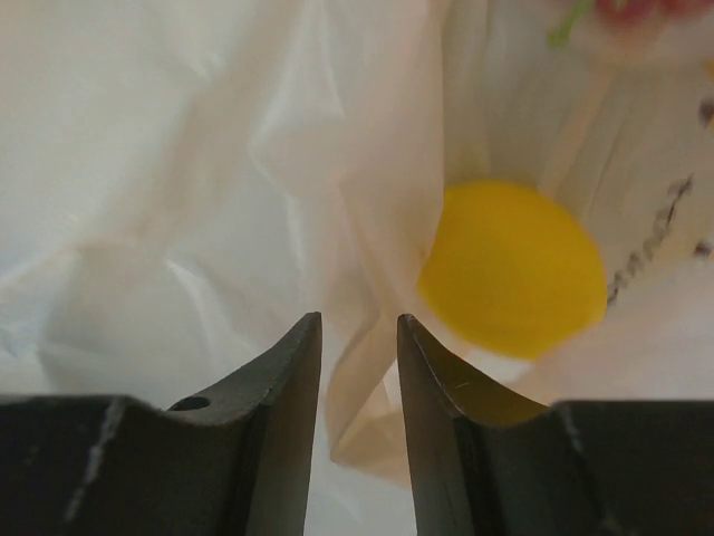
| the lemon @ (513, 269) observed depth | 16.3cm |
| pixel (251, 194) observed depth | 18.4cm |
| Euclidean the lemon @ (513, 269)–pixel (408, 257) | 4.0cm |
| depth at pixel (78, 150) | 18.6cm |
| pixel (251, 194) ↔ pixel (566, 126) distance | 13.2cm |
